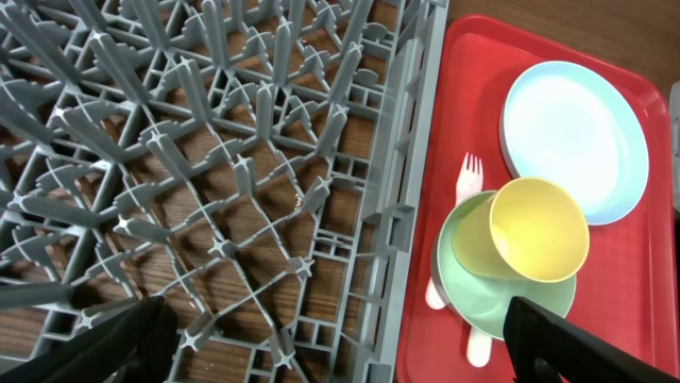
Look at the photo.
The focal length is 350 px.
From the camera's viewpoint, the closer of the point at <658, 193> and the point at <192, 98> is the point at <192, 98>.
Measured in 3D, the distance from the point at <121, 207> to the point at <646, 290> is 20.3 in.
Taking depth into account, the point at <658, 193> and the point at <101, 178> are 22.4 in apart.
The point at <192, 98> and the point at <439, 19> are 7.5 in apart.
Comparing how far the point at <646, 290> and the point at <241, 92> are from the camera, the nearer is the point at <241, 92>.
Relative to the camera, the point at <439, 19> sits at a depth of 10.1 in.
